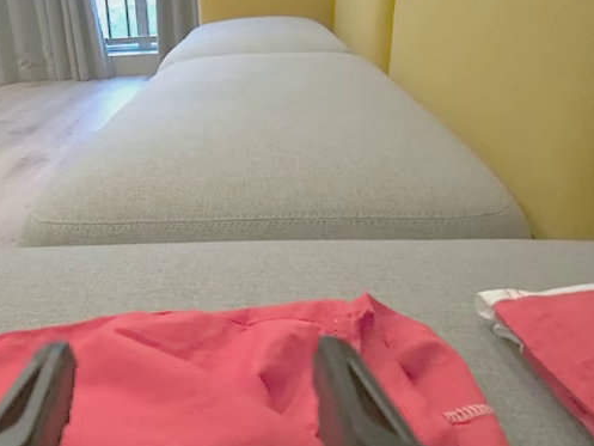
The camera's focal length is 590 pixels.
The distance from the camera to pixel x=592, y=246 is 47.7 cm.
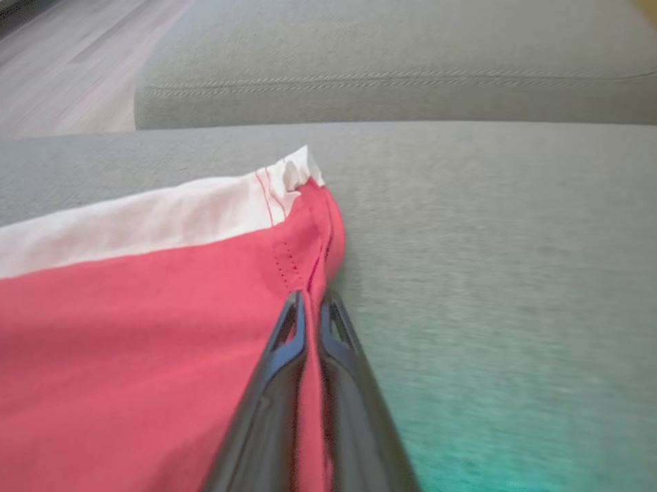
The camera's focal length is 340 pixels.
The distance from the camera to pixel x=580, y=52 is 28.7 cm.
